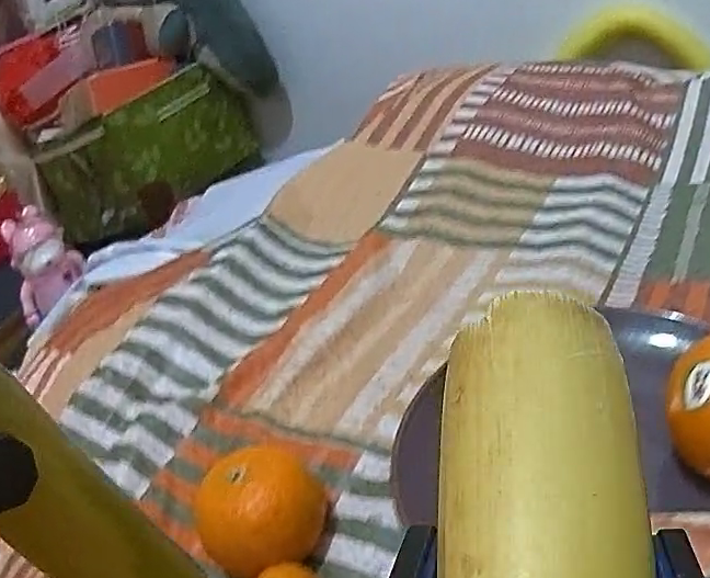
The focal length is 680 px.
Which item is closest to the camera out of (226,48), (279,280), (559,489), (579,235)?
(559,489)

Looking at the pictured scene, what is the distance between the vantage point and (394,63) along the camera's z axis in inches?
61.13

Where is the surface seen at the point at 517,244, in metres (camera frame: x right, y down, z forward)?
(0.113, -0.032, 0.468)

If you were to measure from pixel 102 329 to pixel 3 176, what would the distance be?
1.44 metres

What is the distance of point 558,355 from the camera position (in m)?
0.12

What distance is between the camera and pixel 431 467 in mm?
298

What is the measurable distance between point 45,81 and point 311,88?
2.303 feet

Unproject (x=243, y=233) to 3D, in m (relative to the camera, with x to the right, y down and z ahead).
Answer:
(-0.090, -0.045, 0.540)

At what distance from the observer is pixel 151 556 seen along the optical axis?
19.5cm

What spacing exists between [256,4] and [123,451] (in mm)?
1512

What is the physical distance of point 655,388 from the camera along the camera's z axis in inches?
12.01

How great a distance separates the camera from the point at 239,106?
1.78 meters

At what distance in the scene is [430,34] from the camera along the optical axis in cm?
146.7

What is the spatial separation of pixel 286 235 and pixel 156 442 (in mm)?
215

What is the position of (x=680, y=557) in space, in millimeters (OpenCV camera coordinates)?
(50, 42, 91)

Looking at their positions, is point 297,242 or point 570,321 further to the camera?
point 297,242

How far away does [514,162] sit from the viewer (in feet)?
1.79

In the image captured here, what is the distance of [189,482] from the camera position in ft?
1.20

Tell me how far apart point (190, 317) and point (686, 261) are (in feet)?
1.10

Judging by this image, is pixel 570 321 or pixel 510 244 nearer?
pixel 570 321

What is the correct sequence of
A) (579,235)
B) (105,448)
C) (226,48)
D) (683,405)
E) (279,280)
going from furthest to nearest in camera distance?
(226,48) > (279,280) > (579,235) > (105,448) > (683,405)

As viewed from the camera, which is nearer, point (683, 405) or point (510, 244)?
point (683, 405)

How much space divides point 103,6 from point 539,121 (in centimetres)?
156.5
